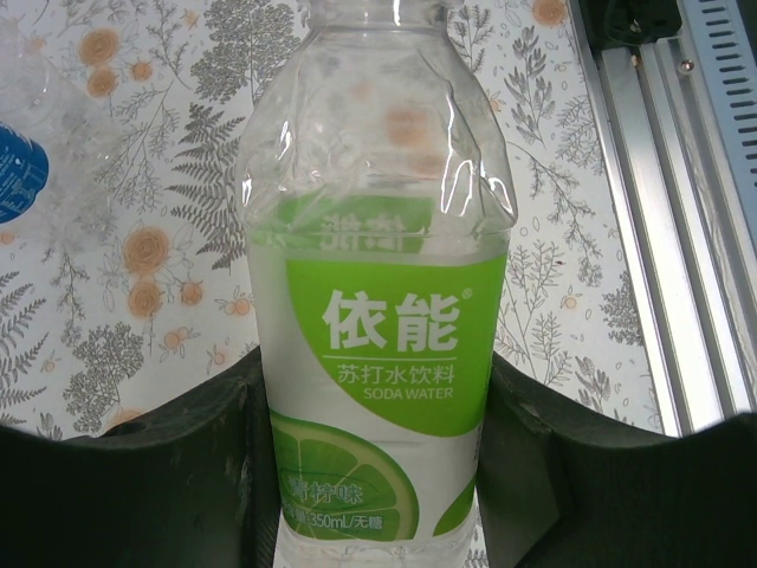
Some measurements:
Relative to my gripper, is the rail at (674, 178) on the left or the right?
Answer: Right.
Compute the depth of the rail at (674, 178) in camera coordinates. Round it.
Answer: 35 centimetres.
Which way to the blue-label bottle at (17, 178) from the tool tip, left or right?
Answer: Left.
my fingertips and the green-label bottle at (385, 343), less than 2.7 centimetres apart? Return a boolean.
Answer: False
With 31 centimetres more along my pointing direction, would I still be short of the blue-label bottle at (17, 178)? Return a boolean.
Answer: False
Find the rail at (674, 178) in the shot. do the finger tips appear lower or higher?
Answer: Lower.
